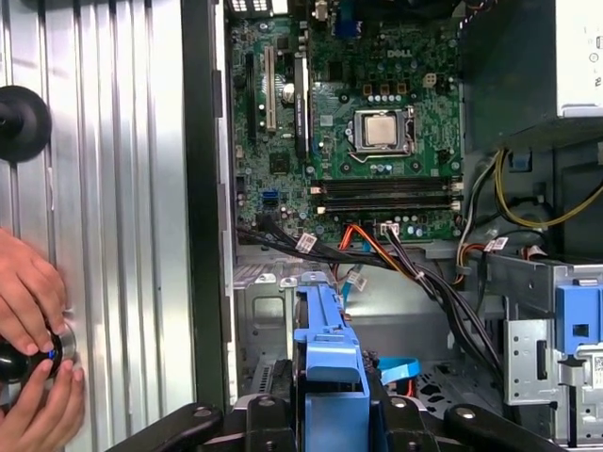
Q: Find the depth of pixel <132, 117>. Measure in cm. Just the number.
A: 41.6
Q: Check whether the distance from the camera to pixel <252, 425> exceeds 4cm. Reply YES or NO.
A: YES.
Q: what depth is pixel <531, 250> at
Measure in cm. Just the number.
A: 34.2
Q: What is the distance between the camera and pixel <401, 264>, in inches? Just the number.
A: 13.9
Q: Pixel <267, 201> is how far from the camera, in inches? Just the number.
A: 15.5
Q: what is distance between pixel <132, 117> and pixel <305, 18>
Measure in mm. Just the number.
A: 218
